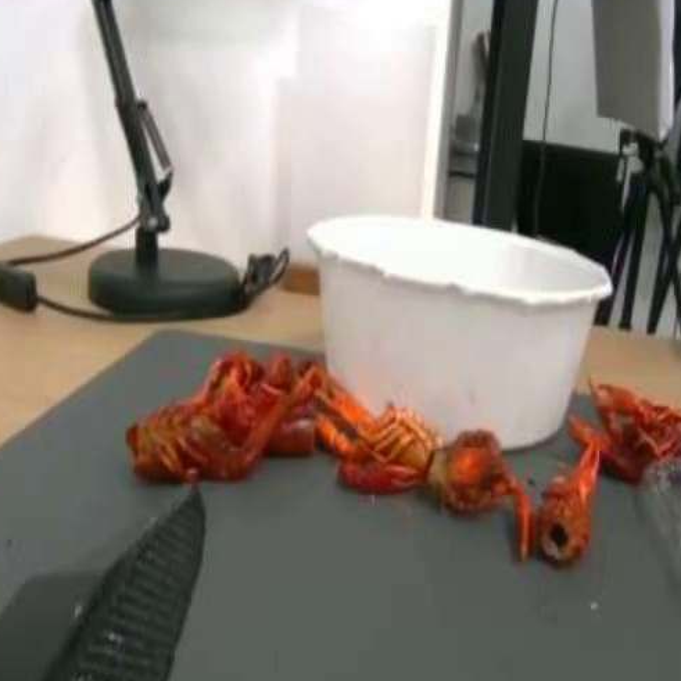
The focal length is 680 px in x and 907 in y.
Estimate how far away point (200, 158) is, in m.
0.80
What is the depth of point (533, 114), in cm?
260.7
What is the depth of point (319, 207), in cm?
75.9
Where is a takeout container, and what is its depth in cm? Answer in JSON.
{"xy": [454, 322], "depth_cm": 42.3}
